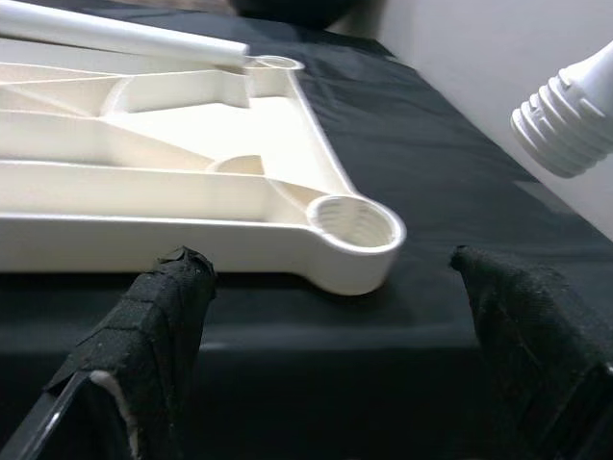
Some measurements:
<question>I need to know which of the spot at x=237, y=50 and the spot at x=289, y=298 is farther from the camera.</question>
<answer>The spot at x=237, y=50</answer>
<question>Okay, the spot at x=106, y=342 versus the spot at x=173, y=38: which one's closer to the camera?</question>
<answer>The spot at x=106, y=342</answer>
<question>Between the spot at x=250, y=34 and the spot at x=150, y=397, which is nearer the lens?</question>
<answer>The spot at x=150, y=397</answer>
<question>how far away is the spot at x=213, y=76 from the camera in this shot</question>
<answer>43.4 cm</answer>
